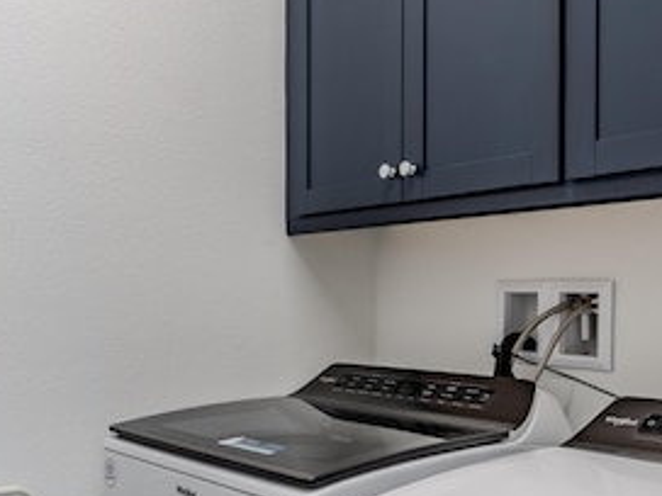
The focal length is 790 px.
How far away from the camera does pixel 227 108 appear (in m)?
1.87

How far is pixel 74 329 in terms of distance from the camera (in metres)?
1.61

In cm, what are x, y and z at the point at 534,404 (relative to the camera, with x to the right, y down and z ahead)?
(37, 29, 148)

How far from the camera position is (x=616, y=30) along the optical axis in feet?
4.24

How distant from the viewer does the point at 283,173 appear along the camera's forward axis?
6.43 feet

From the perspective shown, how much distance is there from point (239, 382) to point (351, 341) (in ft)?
1.16

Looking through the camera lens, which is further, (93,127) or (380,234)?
(380,234)

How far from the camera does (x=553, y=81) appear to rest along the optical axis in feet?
4.49

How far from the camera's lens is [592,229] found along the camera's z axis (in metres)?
1.65

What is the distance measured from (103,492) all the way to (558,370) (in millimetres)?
984

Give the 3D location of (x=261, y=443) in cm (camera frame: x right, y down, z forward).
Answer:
(-12, 34, 135)

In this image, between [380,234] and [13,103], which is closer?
[13,103]

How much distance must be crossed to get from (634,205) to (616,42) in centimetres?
40

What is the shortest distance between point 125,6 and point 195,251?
56 centimetres

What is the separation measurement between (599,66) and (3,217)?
1.11m

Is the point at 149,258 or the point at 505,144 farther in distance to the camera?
the point at 149,258

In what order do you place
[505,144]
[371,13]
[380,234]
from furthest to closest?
[380,234], [371,13], [505,144]

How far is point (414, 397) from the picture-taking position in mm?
1668

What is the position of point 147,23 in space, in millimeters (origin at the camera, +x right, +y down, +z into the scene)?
(-411, -494, 1757)

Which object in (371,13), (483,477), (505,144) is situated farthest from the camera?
(371,13)

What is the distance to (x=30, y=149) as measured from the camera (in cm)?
158

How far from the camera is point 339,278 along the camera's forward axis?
2.06 m

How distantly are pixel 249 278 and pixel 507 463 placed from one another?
823mm
